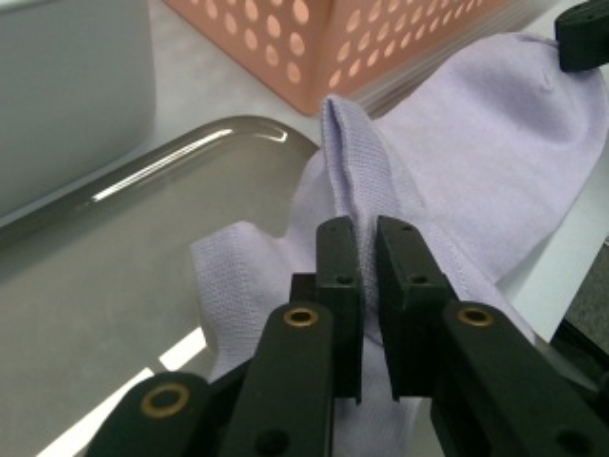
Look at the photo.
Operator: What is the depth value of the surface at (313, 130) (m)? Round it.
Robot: ~0.21 m.
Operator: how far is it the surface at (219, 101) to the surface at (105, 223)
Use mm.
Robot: ~85 mm.
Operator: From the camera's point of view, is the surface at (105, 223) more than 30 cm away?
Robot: No.
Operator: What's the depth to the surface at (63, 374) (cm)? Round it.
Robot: ~13 cm.
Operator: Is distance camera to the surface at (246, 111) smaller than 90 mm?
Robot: No.
